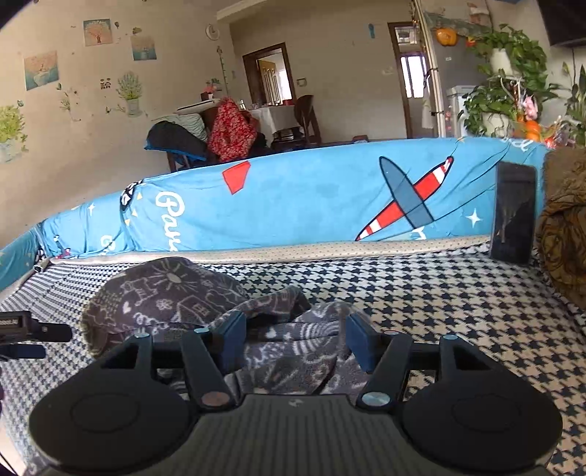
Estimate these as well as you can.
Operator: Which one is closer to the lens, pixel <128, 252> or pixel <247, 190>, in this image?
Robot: pixel <247, 190>
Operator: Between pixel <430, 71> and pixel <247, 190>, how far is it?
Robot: roughly 202 centimetres
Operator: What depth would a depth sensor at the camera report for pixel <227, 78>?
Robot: roughly 297 centimetres
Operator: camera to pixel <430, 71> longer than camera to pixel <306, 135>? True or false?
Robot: false
